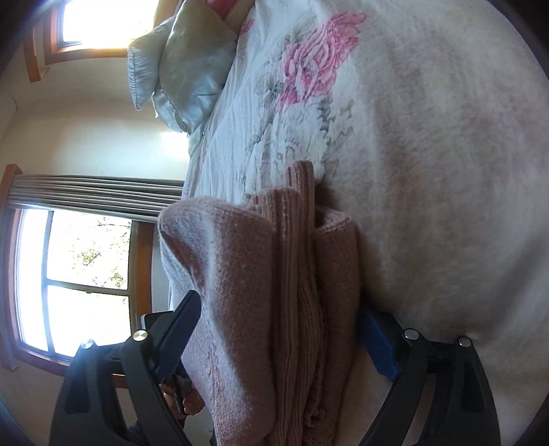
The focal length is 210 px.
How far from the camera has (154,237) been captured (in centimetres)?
150.9

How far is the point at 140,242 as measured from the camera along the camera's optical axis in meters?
1.456

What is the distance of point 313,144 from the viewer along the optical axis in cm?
12.8

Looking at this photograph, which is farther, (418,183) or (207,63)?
(207,63)

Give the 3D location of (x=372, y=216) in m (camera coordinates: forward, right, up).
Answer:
(0.087, 0.044, 0.008)

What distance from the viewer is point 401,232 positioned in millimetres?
74

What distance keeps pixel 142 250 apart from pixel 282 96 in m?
1.689

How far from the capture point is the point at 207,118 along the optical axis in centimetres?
68.6

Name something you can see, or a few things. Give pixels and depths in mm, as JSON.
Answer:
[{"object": "pale pillow", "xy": [182, 69], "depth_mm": 520}]

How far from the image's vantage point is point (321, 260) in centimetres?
8.9

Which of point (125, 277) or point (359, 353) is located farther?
point (125, 277)

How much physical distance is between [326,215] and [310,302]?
0.136 ft

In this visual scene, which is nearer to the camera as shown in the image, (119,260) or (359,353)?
(359,353)

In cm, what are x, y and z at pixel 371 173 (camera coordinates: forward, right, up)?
(8.9, 4.5, 2.8)

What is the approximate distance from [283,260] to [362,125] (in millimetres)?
79

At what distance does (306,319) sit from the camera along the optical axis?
0.086 meters

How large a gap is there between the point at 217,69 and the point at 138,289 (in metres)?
1.592

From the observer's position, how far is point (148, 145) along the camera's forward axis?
156.7 centimetres
